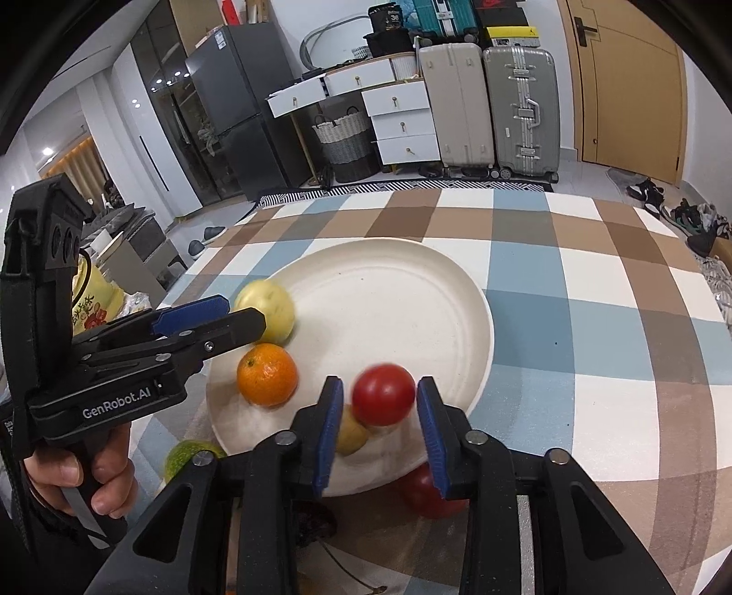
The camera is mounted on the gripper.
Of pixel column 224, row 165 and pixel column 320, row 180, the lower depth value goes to pixel column 320, row 180.
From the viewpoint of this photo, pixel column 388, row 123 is 1.4 meters away.
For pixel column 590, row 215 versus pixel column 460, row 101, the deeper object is pixel column 460, row 101.
